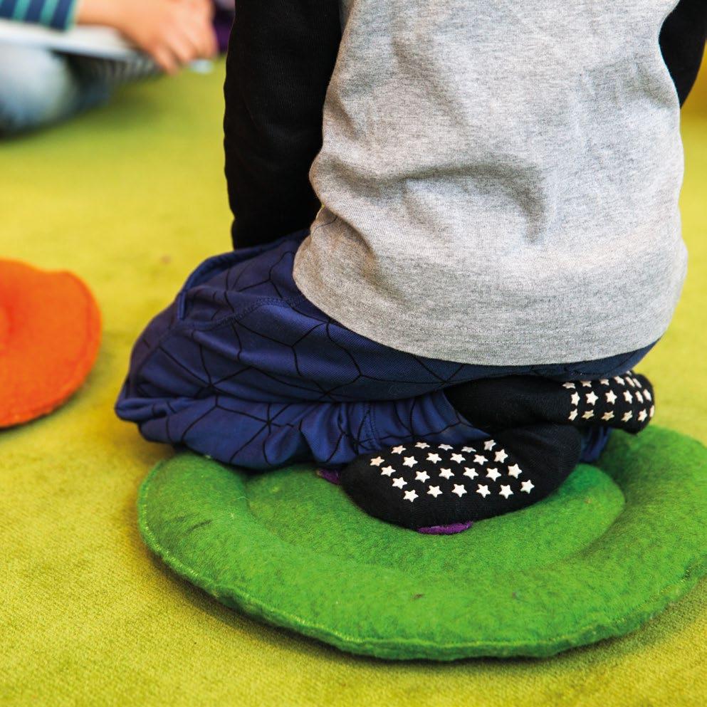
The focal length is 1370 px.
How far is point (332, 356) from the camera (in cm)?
83.1
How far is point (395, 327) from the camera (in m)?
0.80
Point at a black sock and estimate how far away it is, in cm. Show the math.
Location: (462, 477)
Endpoints: (349, 494), (577, 456)
Apparent size = sqrt((577 - 349)**2 + (494 - 456)**2) = 231 px
Actual size ~ 14.0 cm
Distance from the camera = focal length * actual size / apparent size = 1370 * 14.0 / 231 = 83.0 cm
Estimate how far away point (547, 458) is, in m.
0.82
